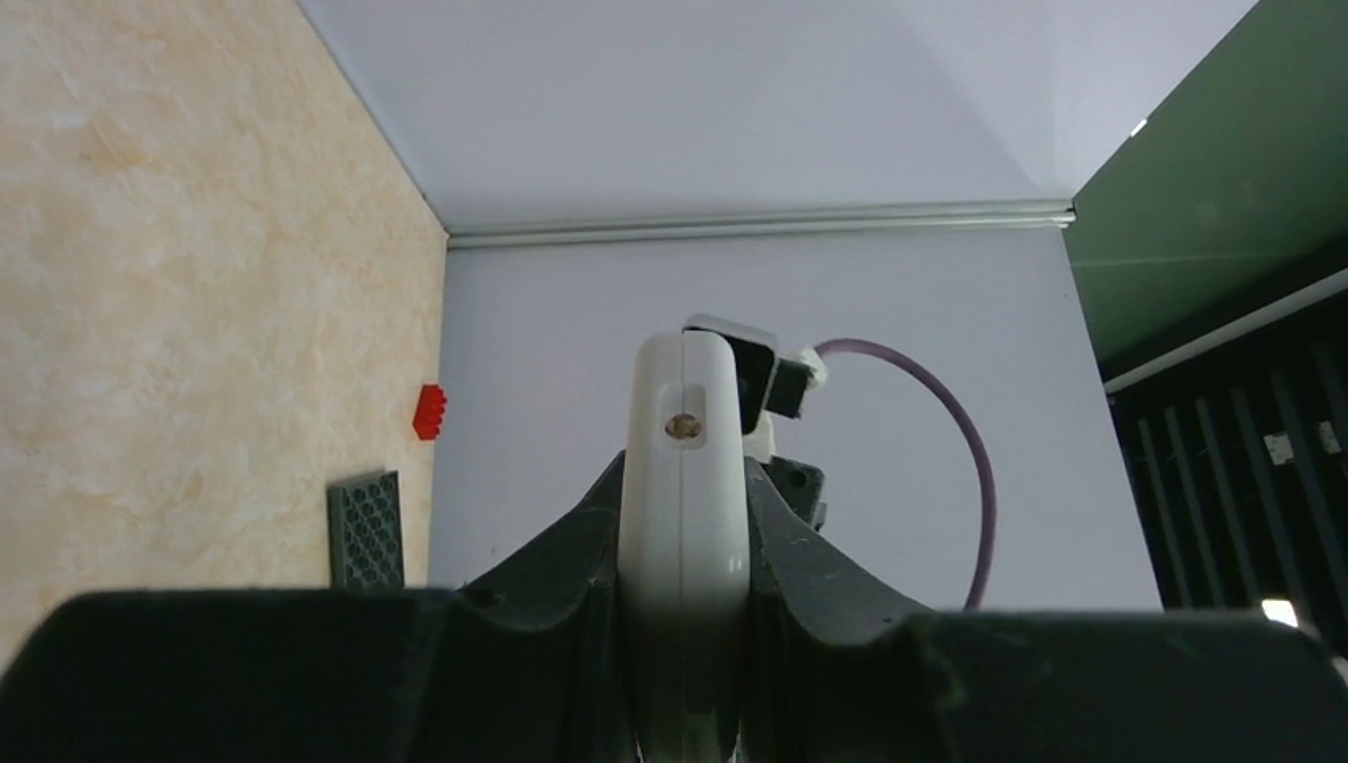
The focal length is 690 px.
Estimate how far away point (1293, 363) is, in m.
1.961
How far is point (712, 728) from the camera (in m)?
0.097
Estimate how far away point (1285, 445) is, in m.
2.027
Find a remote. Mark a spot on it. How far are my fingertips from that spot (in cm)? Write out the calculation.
Where the fingertips would meet: pixel (685, 471), depth ~ 14.9 cm
Remote: pixel (684, 477), depth ~ 9.8 cm
Ahead = object depth - fingertip depth = 9.8 - 14.9 = -5.1 cm
Right of the fingertips ~ 0.0 cm
Down from the fingertips ~ -0.6 cm
Total distance = sqrt(ahead**2 + right**2 + down**2) = sqrt((-5.1)**2 + 0.0**2 + (-0.6)**2) = 5.1 cm
